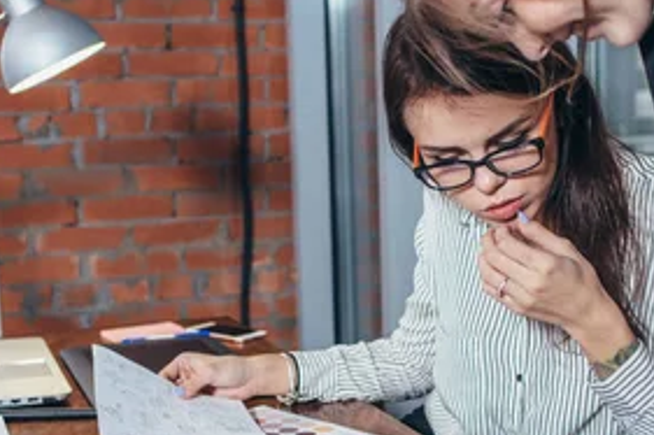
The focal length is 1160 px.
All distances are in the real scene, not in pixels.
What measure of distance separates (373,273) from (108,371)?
5.16ft

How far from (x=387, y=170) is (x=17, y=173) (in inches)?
33.1

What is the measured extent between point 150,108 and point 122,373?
1550 mm

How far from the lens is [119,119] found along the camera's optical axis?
2680 mm

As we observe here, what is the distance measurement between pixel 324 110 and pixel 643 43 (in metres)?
1.85

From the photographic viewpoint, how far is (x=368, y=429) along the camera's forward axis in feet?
4.16

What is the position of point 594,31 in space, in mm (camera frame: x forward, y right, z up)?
(869, 197, 137)

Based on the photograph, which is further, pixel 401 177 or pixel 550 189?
pixel 401 177

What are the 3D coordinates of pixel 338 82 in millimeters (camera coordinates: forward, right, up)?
(2807, 27, 323)

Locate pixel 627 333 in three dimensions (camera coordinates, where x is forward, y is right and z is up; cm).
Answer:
(117, 30, -12)

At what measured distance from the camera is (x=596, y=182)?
130cm

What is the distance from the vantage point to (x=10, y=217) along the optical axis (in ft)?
8.61

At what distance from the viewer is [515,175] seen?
126cm

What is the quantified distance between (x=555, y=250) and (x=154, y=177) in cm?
166

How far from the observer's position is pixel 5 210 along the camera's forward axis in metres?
2.62

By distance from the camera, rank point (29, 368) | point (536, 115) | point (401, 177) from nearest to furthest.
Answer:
point (536, 115), point (29, 368), point (401, 177)

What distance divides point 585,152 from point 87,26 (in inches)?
29.6

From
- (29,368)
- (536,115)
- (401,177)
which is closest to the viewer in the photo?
(536,115)

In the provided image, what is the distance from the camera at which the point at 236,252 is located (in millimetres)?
2830

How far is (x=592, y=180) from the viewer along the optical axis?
1.30 meters

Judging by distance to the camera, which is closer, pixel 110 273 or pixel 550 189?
pixel 550 189

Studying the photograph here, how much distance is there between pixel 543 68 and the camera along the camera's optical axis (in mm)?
1240
